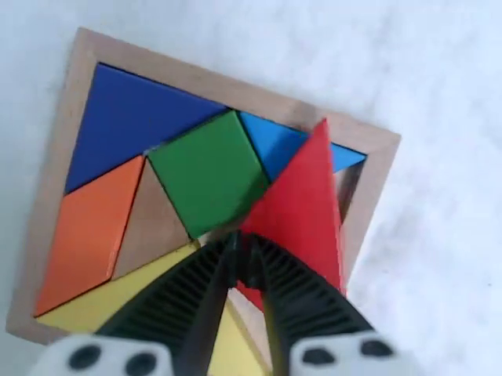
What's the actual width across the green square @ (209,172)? roughly 1.3 inches
